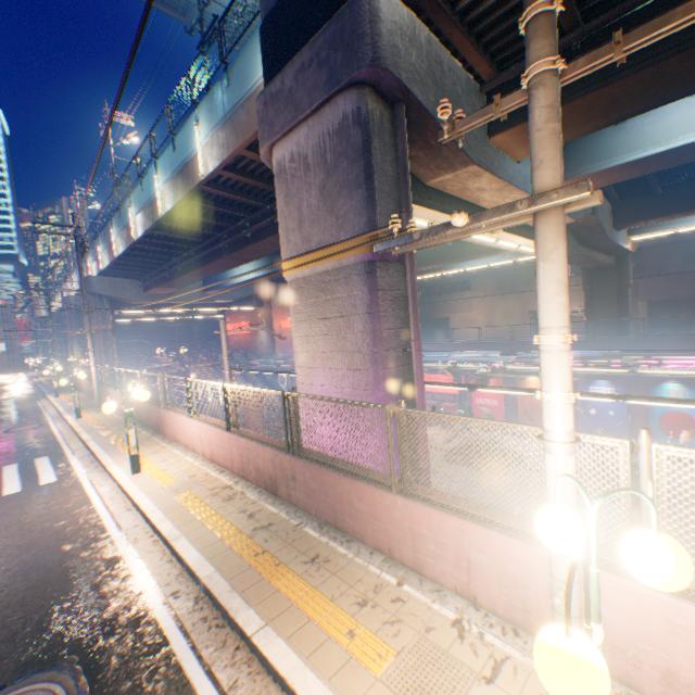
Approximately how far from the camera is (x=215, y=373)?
130 ft

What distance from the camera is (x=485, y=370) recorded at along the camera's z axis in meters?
15.3

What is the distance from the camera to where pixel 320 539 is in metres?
5.58

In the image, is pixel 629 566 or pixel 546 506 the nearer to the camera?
pixel 629 566

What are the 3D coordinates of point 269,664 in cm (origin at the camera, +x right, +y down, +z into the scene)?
(-81, 328, 361)

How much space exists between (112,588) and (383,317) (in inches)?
245

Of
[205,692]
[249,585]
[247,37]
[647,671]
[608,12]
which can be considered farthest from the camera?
[247,37]

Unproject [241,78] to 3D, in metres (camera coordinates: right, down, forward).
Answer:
(-3.22, -8.16, 10.55)

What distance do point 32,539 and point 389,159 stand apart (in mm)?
10183

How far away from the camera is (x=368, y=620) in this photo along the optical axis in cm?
398

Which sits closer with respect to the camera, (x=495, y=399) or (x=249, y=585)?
(x=249, y=585)

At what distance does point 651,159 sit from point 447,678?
14811 mm

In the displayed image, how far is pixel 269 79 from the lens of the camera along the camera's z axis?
330 inches

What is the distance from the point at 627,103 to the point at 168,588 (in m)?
13.0

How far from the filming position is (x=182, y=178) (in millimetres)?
14586

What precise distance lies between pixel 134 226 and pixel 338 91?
18.2 m

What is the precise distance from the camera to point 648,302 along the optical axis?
4147 cm

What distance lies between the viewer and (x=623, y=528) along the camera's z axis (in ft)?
9.59

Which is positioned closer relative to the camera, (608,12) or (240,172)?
(608,12)

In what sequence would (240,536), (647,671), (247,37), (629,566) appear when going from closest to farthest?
(629,566) < (647,671) < (240,536) < (247,37)

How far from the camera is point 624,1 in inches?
269

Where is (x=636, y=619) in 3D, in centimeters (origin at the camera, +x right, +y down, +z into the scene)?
(245, 230, 294)

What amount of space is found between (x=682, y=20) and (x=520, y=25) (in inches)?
37.2
